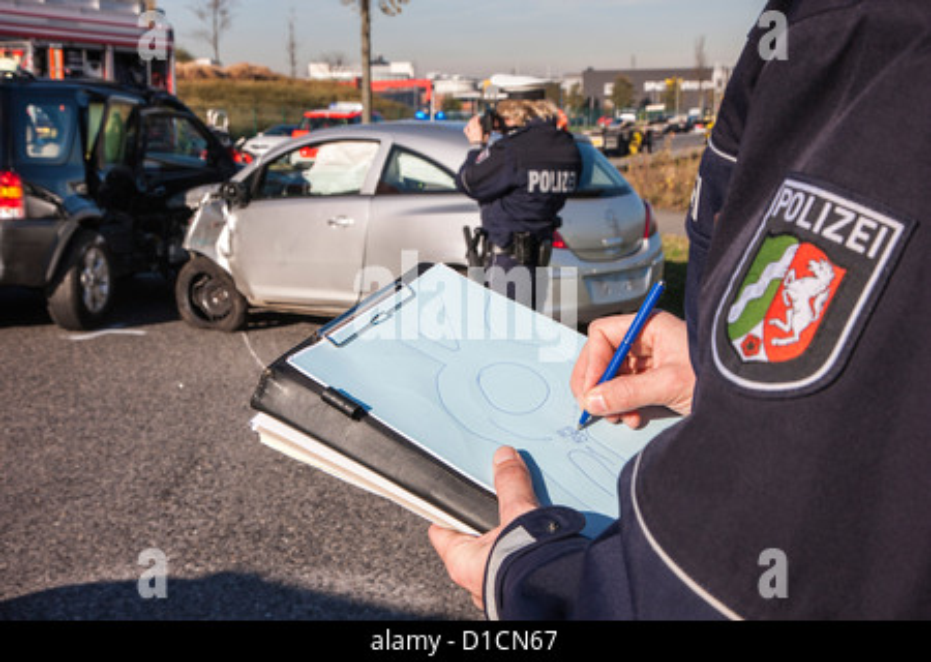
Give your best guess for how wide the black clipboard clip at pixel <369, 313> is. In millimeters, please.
23 millimeters
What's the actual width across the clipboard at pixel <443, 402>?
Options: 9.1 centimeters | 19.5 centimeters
19.5 centimeters
